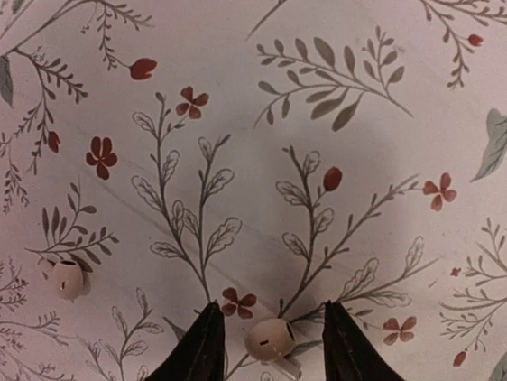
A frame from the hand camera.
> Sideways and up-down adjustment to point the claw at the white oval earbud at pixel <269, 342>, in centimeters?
left by 0.2 cm and down by 1.4 cm
